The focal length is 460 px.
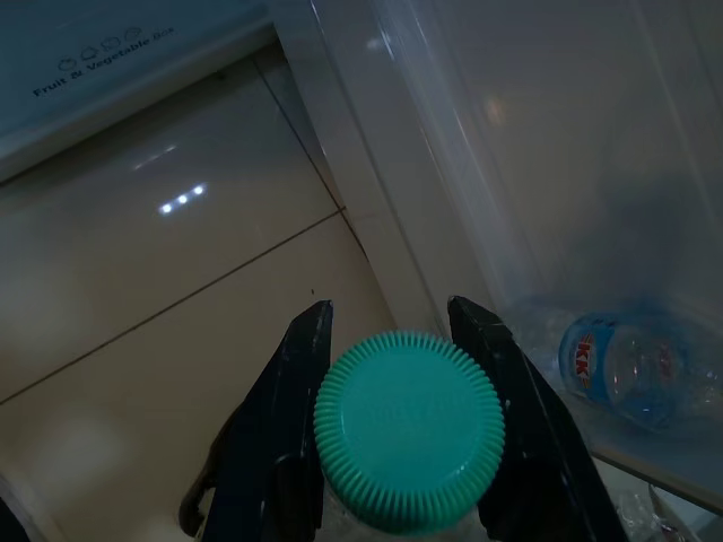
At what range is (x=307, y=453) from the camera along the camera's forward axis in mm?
69

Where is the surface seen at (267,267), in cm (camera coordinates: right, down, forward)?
(-14.8, -0.4, 70.0)

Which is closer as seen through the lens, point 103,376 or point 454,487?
point 454,487

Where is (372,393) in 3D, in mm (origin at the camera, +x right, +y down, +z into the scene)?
(1, 19, 70)

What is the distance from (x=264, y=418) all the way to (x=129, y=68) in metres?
0.626

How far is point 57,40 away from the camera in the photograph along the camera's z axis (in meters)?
0.478

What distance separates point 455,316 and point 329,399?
0.149 ft

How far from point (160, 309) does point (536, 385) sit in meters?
0.666

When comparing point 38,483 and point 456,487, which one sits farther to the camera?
point 38,483

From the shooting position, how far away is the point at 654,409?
259 mm

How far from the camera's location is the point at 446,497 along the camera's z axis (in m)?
0.061

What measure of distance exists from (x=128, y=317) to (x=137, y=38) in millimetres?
363

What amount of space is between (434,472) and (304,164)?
0.694 meters

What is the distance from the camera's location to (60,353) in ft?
2.050

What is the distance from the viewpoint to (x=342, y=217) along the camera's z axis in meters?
0.731

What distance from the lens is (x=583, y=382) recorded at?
277 millimetres

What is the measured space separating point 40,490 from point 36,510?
25mm

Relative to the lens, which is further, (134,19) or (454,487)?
(134,19)

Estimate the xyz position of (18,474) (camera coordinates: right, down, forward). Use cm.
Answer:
(-45.1, 26.8, 59.9)

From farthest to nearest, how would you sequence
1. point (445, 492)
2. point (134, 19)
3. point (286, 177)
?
point (286, 177)
point (134, 19)
point (445, 492)

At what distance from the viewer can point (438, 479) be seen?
0.204 feet

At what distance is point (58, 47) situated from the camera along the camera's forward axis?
0.486 meters

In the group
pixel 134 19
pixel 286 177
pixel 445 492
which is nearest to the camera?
pixel 445 492
